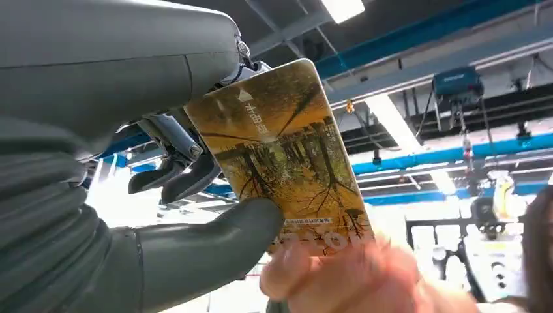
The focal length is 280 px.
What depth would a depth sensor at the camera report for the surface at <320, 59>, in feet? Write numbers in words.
nine feet
